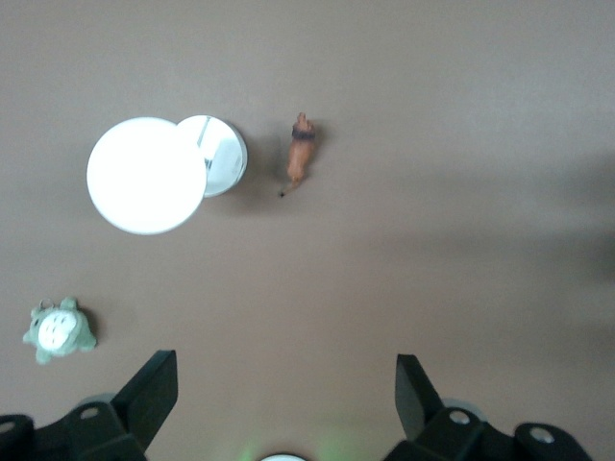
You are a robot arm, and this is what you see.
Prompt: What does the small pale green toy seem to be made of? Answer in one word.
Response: Fabric

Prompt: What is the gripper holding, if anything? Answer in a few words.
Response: Nothing

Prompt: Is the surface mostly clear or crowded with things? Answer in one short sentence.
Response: The surface is mostly clear.

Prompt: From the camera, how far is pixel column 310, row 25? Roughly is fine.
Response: Around 21in.

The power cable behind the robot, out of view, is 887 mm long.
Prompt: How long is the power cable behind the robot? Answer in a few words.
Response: 887 mm

